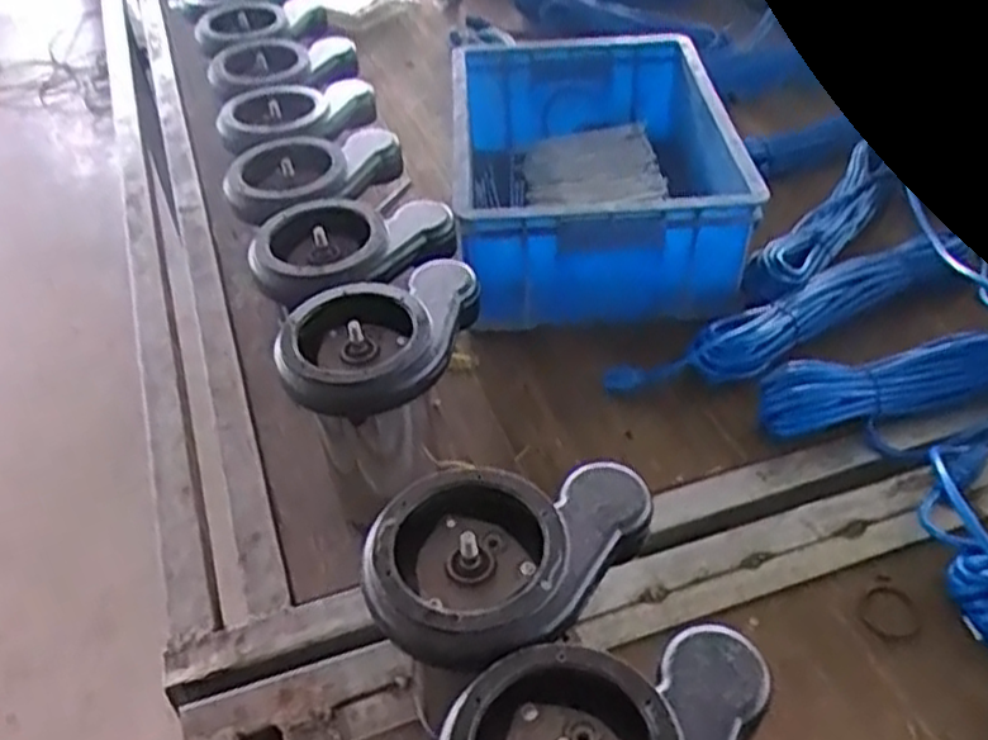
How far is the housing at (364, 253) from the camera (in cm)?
75.7
